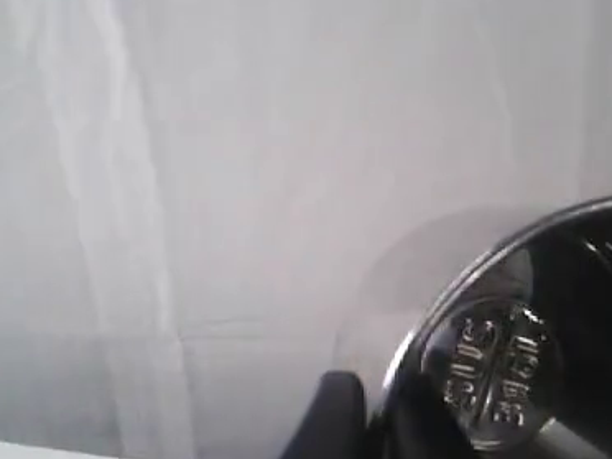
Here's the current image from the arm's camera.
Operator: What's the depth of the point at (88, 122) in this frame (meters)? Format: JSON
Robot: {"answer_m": 0.502}
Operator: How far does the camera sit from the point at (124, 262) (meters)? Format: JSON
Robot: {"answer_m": 0.558}
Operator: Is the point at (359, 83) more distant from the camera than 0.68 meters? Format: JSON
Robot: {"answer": false}
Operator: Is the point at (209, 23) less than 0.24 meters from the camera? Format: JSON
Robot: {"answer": false}
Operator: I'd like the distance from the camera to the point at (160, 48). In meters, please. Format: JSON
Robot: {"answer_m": 0.461}
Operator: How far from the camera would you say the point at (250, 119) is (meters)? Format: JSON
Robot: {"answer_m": 0.476}
